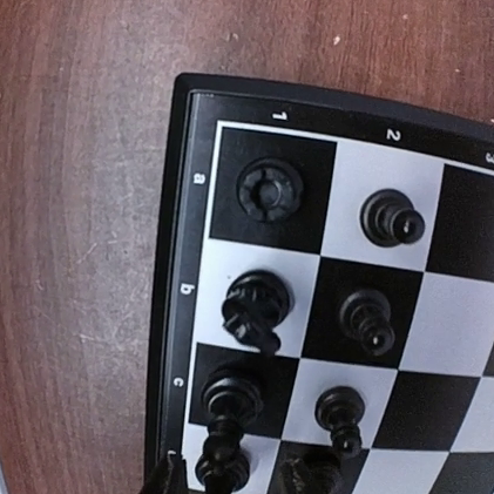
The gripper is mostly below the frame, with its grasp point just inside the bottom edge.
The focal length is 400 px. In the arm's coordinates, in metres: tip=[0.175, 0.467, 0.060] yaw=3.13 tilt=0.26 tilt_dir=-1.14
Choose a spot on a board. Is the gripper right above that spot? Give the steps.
Board: pixel (478, 424)
Spot straight below the gripper: (236, 434)
Offset right in the image ≈ 0.085 m
Offset up in the image ≈ -0.010 m (measured in the arm's xy plane; from this camera angle, the point appears above the landing spot)
Image right, in the arm's axes = (cos(yaw), sin(yaw)) = (cos(3.13), sin(3.13)) = (-1.000, 0.012)
Image up, in the arm's axes = (-sin(yaw), cos(yaw)) = (-0.012, -1.000)
Move = offset right × image right + offset up × image up = 0.085 × (-1.000, 0.012) + (-0.010) × (-0.012, -1.000) = (-0.085, 0.011) m
Goal = tip + move = (0.175, 0.467) + (-0.085, 0.011) = (0.090, 0.478) m
Distance to move = √((-0.085)² + 0.011²) = 0.086 m
Lined up (within 0.02 m)? 0.086 ≥ 0.02, so no
